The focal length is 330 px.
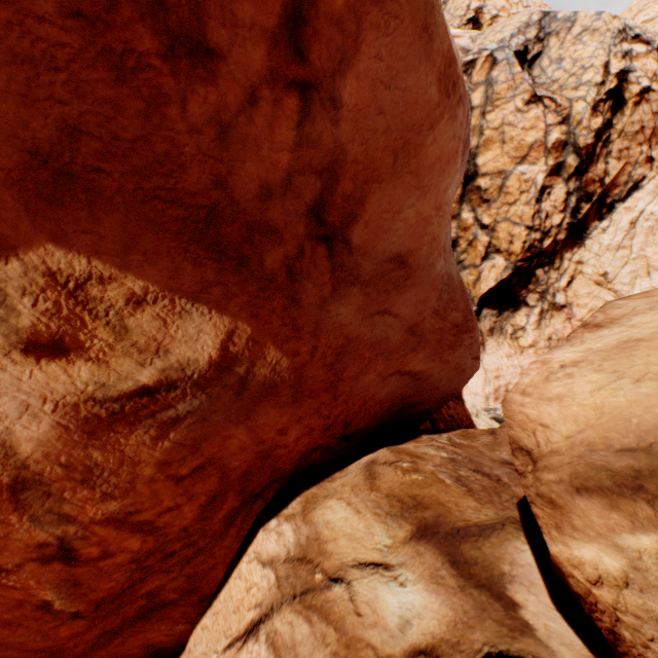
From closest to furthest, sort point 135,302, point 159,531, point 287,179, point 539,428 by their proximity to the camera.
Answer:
point 539,428, point 135,302, point 287,179, point 159,531

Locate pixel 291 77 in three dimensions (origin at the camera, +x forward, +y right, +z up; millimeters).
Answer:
(2887, -329, 2206)

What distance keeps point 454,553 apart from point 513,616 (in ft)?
2.28

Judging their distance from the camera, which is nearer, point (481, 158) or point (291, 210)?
point (291, 210)

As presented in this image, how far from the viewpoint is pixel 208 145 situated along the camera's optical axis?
2838 millimetres

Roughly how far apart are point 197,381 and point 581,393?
3.28 meters

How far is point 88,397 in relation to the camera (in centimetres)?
295

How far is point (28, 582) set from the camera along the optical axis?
10.7ft

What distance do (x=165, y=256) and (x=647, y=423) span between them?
3715 mm

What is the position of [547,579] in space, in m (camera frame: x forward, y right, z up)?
(2.76, 1.84, -2.10)

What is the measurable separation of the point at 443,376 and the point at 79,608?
259 inches

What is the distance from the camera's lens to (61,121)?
2.41 m

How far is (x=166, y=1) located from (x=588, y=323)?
13.9 feet

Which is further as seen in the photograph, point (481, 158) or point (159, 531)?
point (481, 158)

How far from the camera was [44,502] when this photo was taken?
9.89 ft

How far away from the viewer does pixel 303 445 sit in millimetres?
4965

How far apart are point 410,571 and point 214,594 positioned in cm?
329

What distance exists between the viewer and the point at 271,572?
4086 millimetres

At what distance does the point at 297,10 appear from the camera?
2.65 meters

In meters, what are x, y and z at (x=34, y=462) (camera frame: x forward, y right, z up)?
(2.86, -2.56, -1.16)

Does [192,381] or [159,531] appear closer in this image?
[192,381]

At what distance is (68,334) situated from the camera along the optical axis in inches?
110

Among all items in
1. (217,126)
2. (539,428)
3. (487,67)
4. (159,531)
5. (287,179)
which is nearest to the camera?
(539,428)
